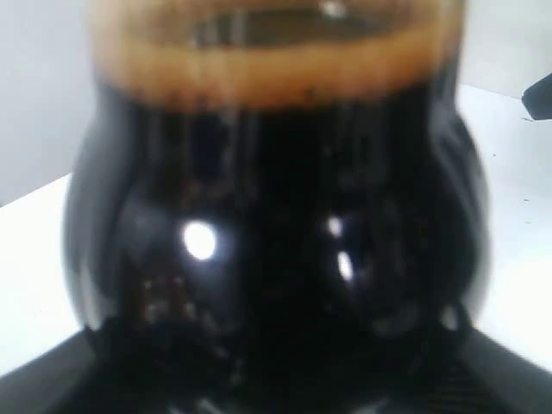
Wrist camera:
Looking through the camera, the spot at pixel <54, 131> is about 47.2 cm away.
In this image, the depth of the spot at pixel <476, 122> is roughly 56.1 cm.
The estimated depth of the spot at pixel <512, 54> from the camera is 59.7 cm.
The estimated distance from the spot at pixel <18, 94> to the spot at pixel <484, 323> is 47.1 cm.
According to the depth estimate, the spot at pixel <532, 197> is 43.8 cm from the camera.
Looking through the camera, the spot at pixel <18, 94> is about 43.1 cm away.
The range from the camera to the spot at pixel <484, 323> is 32.3 cm.
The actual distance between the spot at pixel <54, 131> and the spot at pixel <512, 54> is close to 60.0 cm.
